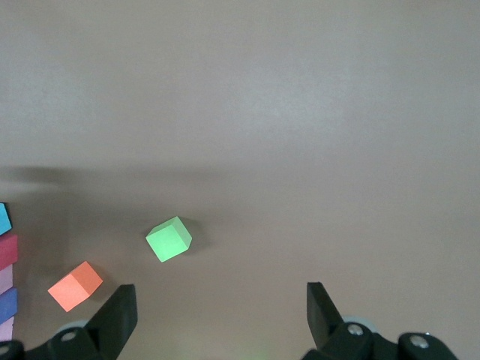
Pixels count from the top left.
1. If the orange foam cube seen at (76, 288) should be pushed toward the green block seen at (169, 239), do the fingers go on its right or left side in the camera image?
left
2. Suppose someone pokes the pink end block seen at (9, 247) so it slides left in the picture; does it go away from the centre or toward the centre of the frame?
away from the centre
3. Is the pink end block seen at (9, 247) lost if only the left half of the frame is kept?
no
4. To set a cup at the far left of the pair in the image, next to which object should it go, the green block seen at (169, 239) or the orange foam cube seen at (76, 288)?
the orange foam cube
